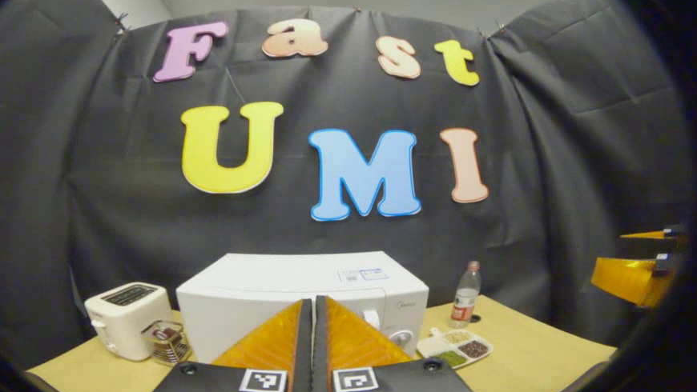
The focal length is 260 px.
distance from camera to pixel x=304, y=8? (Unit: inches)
33.6 in
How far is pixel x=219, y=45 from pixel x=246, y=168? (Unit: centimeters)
61.9 cm
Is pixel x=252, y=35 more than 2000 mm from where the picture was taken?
no
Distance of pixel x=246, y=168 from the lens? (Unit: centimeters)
72.2 cm
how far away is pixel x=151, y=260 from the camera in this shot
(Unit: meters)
0.610 m
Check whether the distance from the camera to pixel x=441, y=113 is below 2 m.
yes
